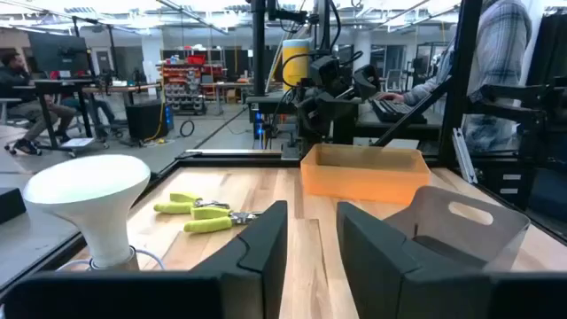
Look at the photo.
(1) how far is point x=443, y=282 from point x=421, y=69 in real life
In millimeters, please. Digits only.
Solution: 4441
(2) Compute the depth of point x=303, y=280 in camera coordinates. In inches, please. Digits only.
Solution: 14.6
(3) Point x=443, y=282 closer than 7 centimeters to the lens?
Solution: Yes.
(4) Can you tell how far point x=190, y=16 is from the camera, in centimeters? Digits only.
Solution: 429.9
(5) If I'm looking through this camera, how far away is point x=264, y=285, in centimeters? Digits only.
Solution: 6.1
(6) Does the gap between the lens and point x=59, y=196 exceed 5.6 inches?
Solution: Yes.
